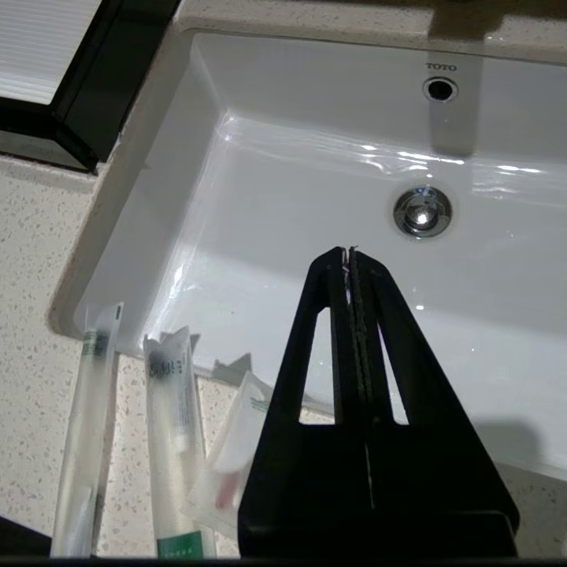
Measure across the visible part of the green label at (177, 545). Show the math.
Actual size ≈ 2.7 cm
Edge pixels: (157, 545), (201, 545)
Apparent size = 201 - 157 = 44 px
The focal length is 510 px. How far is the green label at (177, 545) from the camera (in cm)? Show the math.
Depth = focal length × actual size / apparent size = 510 × 2.7 / 44 = 31.3 cm
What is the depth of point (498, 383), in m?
0.451
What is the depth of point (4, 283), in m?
0.408
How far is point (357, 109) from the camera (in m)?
0.513
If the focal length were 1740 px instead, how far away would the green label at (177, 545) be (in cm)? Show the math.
Depth = focal length × actual size / apparent size = 1740 × 2.7 / 44 = 106.8 cm
